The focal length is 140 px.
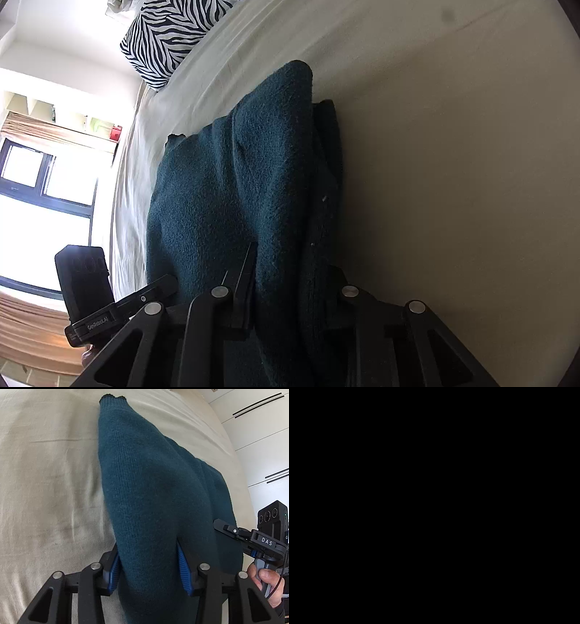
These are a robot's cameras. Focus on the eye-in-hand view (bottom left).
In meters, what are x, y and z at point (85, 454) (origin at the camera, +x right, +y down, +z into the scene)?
(-0.060, -0.052, 0.119)

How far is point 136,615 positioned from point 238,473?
763mm

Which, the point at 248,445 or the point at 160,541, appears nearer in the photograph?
the point at 160,541

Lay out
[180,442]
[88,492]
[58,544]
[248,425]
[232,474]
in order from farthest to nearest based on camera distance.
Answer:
[248,425], [232,474], [180,442], [88,492], [58,544]

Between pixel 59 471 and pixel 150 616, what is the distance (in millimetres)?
148

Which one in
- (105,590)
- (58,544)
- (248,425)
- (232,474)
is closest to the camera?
(105,590)

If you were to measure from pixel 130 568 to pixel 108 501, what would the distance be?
52 mm

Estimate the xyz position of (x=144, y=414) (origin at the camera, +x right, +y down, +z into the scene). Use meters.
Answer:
(-0.001, -0.163, 0.200)

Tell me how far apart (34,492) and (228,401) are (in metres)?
2.36

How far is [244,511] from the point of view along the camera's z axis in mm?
464

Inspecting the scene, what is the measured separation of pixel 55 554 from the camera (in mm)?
83

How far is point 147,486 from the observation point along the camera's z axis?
0.10 m

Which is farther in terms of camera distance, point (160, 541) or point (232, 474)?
point (232, 474)

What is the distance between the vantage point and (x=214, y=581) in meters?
0.06

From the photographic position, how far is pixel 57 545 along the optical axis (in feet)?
0.28

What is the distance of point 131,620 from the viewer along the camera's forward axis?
0.284 feet

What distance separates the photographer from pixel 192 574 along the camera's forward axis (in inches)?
2.71

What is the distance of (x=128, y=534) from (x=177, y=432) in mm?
252

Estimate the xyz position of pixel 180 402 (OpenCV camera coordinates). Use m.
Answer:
(0.127, -0.374, 0.362)

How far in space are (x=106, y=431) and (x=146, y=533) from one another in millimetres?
104

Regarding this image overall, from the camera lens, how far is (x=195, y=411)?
42.6 centimetres

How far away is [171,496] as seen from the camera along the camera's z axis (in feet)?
0.40
